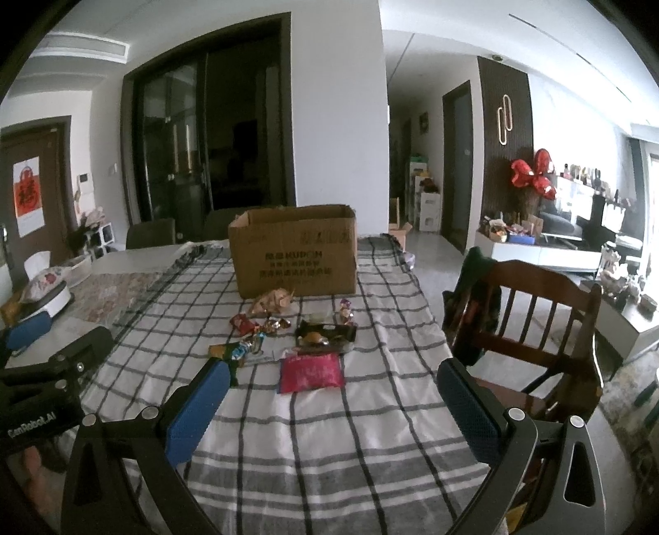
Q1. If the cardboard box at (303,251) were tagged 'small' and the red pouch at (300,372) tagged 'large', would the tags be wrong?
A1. yes

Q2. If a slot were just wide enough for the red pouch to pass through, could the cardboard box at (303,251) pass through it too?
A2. no

